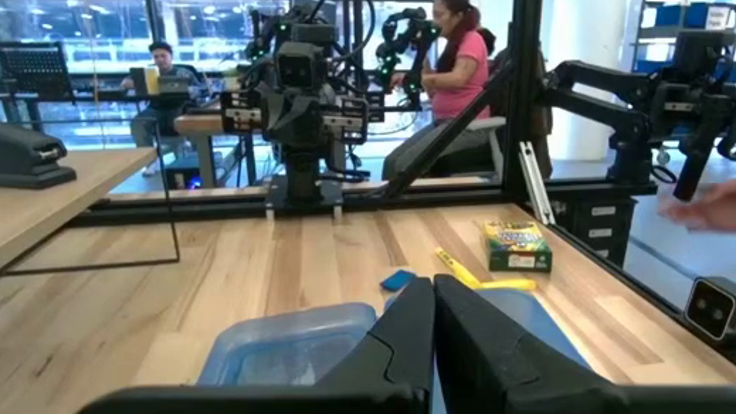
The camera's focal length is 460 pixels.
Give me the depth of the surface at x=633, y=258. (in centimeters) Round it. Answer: The surface at x=633, y=258 sits about 263cm away.
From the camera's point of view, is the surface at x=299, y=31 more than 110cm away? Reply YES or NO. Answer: NO
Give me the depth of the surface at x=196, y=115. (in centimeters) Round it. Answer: Estimated at 206cm.
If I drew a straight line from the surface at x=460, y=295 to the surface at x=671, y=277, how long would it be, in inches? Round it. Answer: Somewhere around 112in.
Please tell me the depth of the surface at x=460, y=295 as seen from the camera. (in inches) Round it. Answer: Roughly 4in from the viewpoint.
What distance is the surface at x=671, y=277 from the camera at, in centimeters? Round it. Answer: 240cm, roughly.
